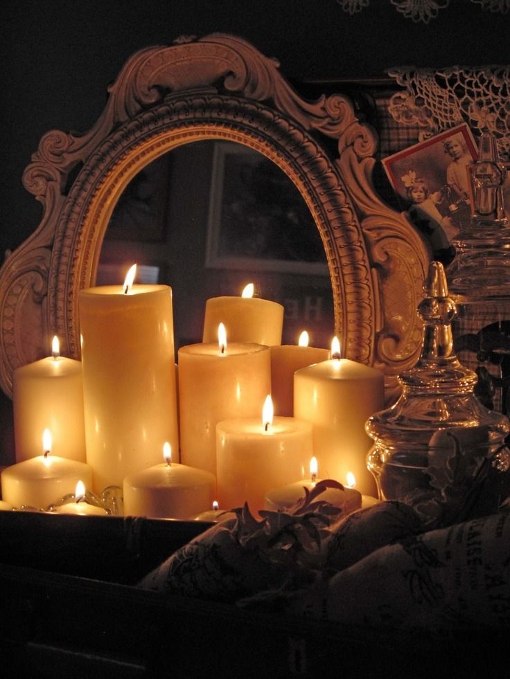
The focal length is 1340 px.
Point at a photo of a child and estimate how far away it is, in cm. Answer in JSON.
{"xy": [436, 186], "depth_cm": 125.5}
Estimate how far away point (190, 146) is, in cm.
135.2
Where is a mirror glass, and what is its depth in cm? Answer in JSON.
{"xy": [221, 237], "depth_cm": 134.2}
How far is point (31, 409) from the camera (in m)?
1.347
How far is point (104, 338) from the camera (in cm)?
127.2
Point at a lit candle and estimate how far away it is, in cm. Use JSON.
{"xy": [127, 377], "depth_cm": 127.9}
